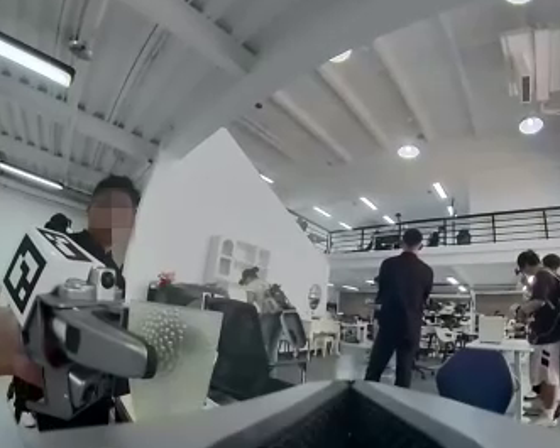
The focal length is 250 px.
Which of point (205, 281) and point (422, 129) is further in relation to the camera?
point (422, 129)

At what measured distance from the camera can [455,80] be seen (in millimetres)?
4290

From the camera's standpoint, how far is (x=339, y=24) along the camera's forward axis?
121.0cm

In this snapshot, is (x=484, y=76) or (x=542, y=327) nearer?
(x=542, y=327)

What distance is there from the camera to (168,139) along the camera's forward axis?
8.972ft

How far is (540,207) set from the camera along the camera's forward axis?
12.745 feet

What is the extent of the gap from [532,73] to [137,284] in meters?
6.494

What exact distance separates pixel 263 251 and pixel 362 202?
18.155 feet

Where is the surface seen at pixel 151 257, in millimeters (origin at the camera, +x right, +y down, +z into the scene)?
(-1354, 321, 2664)

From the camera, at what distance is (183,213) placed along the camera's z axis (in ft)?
11.288

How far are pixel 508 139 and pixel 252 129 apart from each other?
6896mm

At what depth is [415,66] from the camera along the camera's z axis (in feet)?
14.497

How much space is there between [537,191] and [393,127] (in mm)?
4008

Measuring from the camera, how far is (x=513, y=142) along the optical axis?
4673 millimetres

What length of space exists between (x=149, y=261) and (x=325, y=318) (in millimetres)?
3546

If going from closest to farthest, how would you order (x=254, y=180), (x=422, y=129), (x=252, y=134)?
(x=254, y=180) < (x=422, y=129) < (x=252, y=134)

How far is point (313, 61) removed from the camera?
1.436 metres

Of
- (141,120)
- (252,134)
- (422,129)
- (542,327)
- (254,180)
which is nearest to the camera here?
(542,327)

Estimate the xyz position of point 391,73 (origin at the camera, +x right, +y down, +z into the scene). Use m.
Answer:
(2.149, -3.267, 4.721)

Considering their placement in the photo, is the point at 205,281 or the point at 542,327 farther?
the point at 205,281

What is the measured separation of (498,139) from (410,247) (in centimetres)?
591.6

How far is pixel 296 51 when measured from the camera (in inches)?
56.00

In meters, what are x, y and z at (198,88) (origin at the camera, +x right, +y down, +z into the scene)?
(-0.729, -1.151, 2.156)
